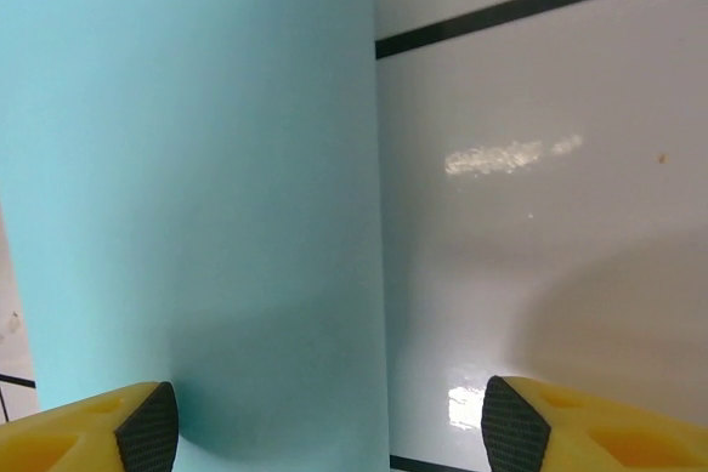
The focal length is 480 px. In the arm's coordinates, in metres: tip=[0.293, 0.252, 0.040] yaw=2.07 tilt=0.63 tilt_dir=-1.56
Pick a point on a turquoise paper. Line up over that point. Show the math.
Turquoise paper: pixel (177, 83)
Spot straight below the gripper: (336, 397)
Gap right in the picture ≈ -0.026 m
Gap up in the picture ≈ 0.062 m
Picture right, in the arm's axes = (cos(yaw), sin(yaw)) = (cos(2.07), sin(2.07)) = (-0.479, 0.878)
Picture up, in the arm's axes = (-sin(yaw), cos(yaw)) = (-0.878, -0.479)
Move = gap right × picture right + gap up × picture up = -0.026 × (-0.479, 0.878) + 0.062 × (-0.878, -0.479) = (-0.042, -0.053) m
Goal = tip + move = (0.293, 0.252) + (-0.042, -0.053) = (0.251, 0.199) m
Length of the move = √((-0.042)² + (-0.053)²) = 0.068 m
Lined up already (within 0.02 m)? 0.068 ≥ 0.02, so no
